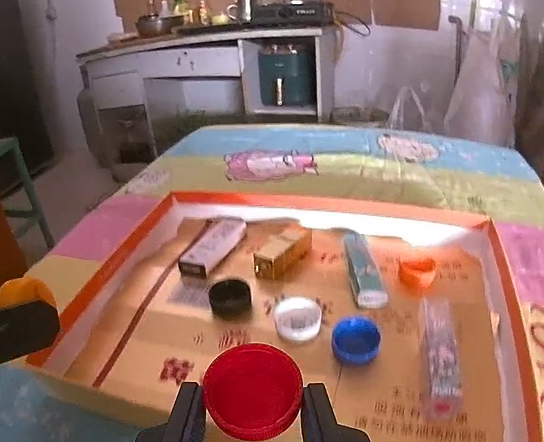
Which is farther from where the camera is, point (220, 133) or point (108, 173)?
point (108, 173)

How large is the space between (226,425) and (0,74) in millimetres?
2808

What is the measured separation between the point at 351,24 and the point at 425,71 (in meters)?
0.428

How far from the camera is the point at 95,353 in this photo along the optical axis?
0.253 m

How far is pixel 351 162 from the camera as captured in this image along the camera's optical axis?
50.6 cm

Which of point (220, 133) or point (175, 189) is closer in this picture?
point (175, 189)

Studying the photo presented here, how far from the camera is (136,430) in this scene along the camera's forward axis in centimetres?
20.1

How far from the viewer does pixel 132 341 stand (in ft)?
0.854

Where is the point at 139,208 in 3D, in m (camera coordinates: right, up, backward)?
(-0.148, 0.017, -0.441)

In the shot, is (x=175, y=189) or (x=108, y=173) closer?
(x=175, y=189)

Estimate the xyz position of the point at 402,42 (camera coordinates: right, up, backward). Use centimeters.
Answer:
(64.3, 91.4, -182.9)

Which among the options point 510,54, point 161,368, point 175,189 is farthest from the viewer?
point 510,54

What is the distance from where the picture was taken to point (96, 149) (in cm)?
225.0

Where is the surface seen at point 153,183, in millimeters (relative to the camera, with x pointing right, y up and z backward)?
(-147, 49, -496)

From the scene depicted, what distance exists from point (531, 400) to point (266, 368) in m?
0.158

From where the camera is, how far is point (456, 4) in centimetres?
168.2

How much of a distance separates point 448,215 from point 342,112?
1.726 meters

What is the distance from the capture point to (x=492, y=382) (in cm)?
20.9

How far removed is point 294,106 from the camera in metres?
1.788

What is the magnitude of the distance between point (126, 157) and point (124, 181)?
0.140m

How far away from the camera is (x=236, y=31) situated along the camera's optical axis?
5.111ft

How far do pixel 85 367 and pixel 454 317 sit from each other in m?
0.257

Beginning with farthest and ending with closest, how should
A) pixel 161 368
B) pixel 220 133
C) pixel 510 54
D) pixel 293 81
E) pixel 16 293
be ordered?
pixel 293 81, pixel 510 54, pixel 220 133, pixel 161 368, pixel 16 293
